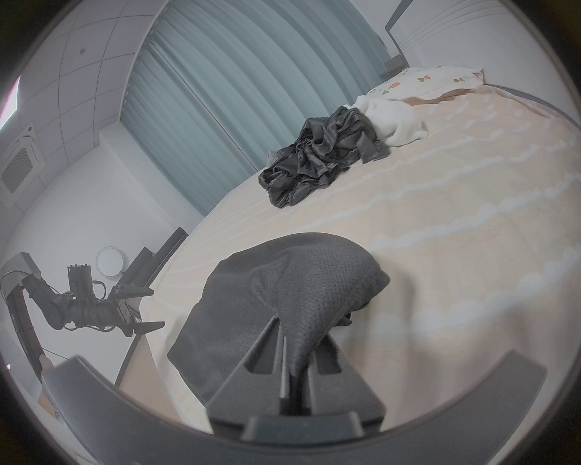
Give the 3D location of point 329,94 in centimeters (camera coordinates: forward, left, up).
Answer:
(102.8, -33.0, 115.8)

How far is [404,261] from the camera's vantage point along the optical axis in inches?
4.64

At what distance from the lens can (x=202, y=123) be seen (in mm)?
1437

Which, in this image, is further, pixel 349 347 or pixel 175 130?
pixel 175 130

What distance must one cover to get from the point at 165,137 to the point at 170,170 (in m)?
0.572

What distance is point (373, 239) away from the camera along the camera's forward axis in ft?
0.510

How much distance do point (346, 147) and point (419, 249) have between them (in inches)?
10.90

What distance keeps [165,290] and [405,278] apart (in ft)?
2.733

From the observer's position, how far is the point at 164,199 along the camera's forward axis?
2.145m

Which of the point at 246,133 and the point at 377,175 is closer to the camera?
the point at 377,175

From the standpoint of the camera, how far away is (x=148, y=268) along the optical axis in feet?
5.864

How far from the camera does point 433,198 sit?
134 millimetres

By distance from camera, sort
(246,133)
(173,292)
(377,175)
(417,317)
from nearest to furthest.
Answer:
(417,317), (377,175), (173,292), (246,133)

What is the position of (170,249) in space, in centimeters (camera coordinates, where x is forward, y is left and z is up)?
(214.5, 192.6, -26.3)

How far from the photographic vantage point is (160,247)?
7.244ft

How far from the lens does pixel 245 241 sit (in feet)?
1.202

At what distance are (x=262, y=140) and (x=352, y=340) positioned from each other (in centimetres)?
176.1

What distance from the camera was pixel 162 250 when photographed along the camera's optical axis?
6.698ft

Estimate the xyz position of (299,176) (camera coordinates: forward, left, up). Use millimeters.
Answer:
(336, -20, 124)

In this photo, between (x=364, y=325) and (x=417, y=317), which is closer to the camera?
(x=417, y=317)

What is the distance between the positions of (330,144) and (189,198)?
9.312ft

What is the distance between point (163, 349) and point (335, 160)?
0.568m

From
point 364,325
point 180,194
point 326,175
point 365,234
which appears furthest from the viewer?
point 180,194
